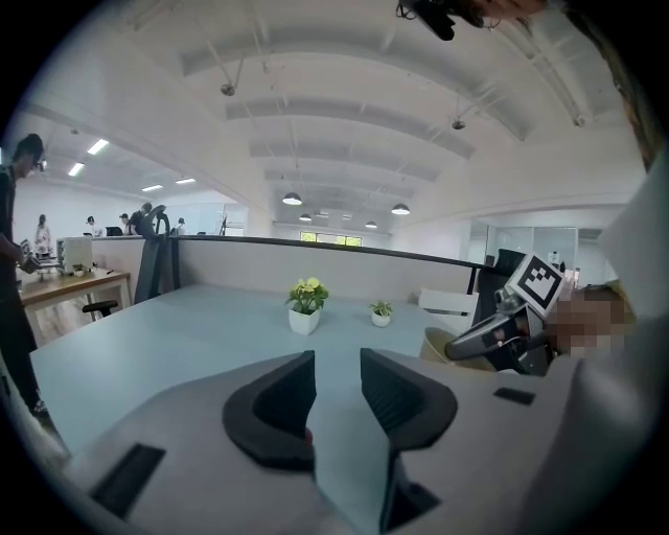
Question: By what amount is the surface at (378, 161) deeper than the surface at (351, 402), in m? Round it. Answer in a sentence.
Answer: The extra depth of the surface at (378, 161) over the surface at (351, 402) is 3.3 metres.

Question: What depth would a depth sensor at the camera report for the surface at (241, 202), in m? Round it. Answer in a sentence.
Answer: The distance between the lens and the surface at (241, 202) is 4.0 metres.

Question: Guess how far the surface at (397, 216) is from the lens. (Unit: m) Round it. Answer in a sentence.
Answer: The image puts the surface at (397, 216) at a depth of 5.4 metres.

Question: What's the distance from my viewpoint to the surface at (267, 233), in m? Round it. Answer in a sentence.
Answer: The distance from the camera to the surface at (267, 233) is 5.5 metres.

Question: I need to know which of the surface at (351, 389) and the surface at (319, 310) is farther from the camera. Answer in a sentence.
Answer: From the camera's viewpoint, the farther of the surface at (351, 389) and the surface at (319, 310) is the surface at (319, 310).

